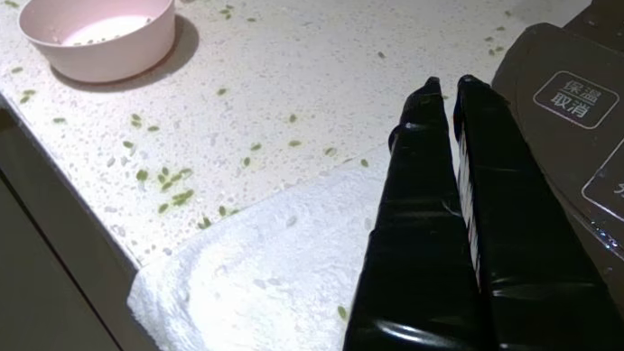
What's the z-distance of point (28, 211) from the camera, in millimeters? About 635 millimeters.
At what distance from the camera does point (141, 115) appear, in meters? That's 0.427 meters.
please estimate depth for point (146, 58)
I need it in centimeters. That's 46.0 centimeters.
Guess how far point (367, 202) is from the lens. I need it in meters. I'd say 0.347 meters.
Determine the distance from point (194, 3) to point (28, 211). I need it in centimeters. Roughly 27.5 centimeters in a straight line.
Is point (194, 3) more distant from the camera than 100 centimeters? No.
